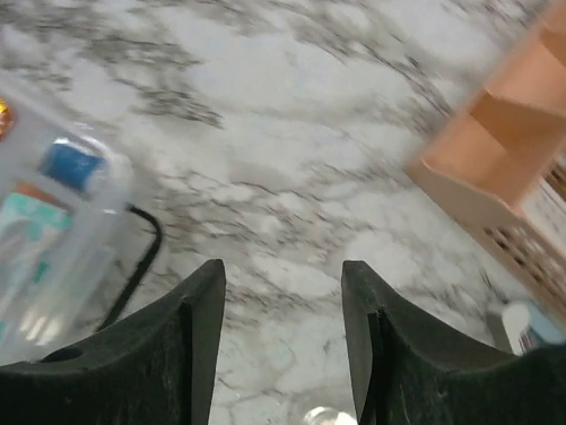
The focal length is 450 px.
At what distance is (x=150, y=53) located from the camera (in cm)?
36.5

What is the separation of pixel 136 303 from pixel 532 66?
1.264 feet

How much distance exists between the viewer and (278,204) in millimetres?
369

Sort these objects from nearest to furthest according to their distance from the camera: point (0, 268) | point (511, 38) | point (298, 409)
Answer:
point (0, 268) → point (298, 409) → point (511, 38)

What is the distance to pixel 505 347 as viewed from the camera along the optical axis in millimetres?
364

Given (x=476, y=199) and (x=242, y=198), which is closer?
(x=476, y=199)

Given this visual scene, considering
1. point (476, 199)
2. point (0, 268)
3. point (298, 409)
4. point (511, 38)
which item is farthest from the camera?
point (511, 38)

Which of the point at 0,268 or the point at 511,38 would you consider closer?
the point at 0,268

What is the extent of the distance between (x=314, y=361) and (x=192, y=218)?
153 millimetres

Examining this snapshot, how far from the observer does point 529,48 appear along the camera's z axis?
1.201 feet

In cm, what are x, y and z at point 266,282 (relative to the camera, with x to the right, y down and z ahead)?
(-1.3, 5.7, 36.5)

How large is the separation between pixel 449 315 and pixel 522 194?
131mm

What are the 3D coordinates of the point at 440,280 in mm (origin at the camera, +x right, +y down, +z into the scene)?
(136, 59, 379)

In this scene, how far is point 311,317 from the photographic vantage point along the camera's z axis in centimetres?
36.7

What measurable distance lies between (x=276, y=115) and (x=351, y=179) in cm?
8.3

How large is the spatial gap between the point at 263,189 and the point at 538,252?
21.8cm

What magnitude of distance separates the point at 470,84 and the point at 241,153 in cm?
21.5

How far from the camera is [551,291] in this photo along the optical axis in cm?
35.9

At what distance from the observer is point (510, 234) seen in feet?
1.117

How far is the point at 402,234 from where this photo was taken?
1.241 ft

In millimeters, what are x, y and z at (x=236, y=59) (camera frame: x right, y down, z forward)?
(-38, -127, 372)

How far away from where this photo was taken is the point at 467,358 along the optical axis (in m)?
0.067

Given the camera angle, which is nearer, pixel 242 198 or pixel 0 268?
pixel 0 268
